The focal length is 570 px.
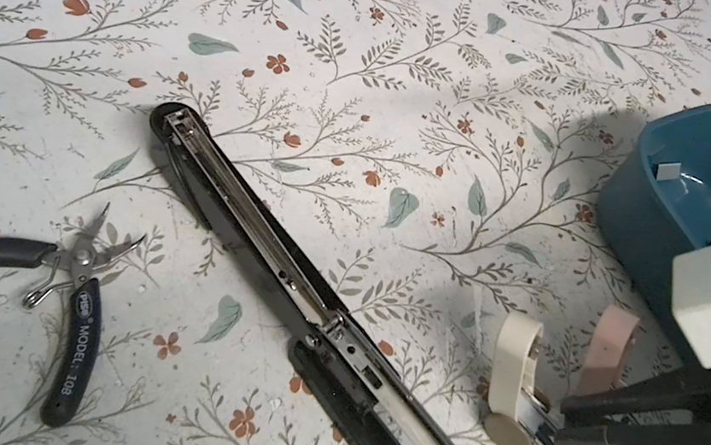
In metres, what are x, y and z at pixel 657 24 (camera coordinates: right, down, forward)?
(0.328, -0.201, 0.600)

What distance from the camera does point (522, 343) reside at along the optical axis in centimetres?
26.4

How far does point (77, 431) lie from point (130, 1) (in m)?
0.251

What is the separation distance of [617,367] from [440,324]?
0.096 metres

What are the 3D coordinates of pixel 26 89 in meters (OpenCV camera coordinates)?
(-0.181, -0.070, 0.321)

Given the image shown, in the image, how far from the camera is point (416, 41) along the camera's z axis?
452mm

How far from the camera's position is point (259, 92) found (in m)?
0.374

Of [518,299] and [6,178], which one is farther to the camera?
[518,299]

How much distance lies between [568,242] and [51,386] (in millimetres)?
319

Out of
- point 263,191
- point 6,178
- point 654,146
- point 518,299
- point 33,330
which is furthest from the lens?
point 654,146

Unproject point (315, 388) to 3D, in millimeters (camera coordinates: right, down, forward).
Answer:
(-19, 76, 290)

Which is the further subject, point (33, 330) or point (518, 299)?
point (518, 299)

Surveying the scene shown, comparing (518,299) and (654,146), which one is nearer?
(518,299)

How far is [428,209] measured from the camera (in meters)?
0.375

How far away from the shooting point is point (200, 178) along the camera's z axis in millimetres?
300

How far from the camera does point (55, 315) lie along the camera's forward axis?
10.69 inches

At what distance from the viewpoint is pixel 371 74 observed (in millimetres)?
417

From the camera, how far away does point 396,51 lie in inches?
17.26

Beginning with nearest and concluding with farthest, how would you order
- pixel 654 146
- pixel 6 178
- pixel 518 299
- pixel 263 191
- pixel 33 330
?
1. pixel 33 330
2. pixel 6 178
3. pixel 263 191
4. pixel 518 299
5. pixel 654 146

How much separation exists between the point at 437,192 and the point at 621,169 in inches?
5.17

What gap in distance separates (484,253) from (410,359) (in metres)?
0.091

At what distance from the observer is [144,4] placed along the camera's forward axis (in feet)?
1.240

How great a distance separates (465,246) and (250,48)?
191mm
